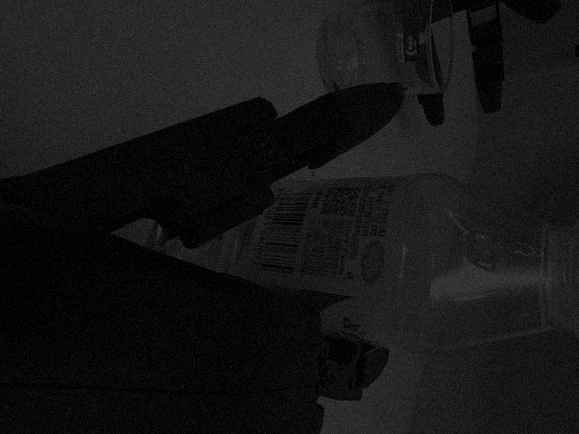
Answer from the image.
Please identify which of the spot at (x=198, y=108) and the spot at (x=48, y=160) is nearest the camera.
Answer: The spot at (x=48, y=160)
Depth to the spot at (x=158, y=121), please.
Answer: 6.1 inches
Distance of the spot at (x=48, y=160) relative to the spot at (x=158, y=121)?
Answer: 1.9 inches
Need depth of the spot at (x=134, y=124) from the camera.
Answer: 5.7 inches
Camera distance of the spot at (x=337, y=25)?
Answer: 9.5 inches
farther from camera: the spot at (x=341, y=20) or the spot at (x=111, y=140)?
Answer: The spot at (x=341, y=20)
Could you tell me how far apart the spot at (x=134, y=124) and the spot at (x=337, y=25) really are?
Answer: 6.4 inches
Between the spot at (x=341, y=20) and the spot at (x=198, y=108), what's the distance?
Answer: 5.2 inches
